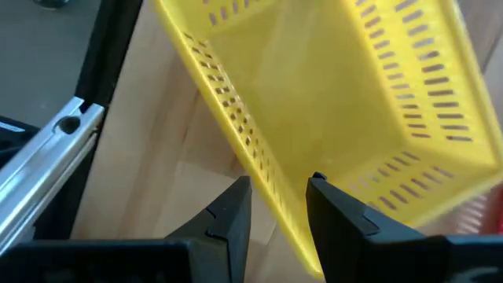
[request] how far left-right is the yellow basket near (339,81) relative to the hand
(in inches)
[reply] 1.8 in right
[request] In the wrist cam, what up/down offset separates the end effector's pointing axis from the yellow basket near (339,81)? (in inches)
[reply] 1.3 in up
[request] How far forward, along the gripper's axis, is the yellow basket near (339,81) from the tips of the jaws? (in inches)
[reply] 3.1 in
